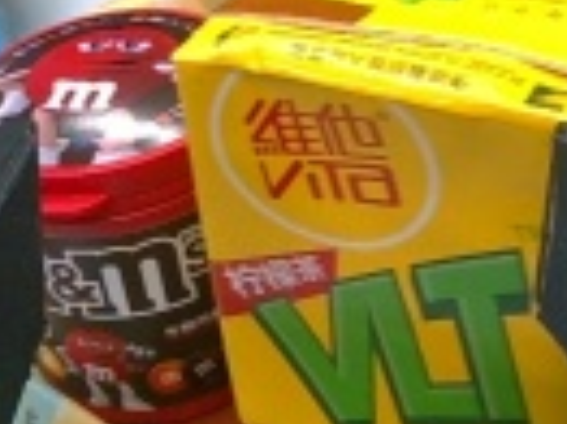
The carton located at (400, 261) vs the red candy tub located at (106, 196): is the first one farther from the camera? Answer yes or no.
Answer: No
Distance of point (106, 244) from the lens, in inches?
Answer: Roughly 7.1 in
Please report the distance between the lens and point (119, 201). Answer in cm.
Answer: Roughly 17.5 cm
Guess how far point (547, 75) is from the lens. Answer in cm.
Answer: Roughly 11.7 cm
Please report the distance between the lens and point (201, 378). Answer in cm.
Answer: Roughly 20.9 cm
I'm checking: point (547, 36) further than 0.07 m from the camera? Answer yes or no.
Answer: Yes
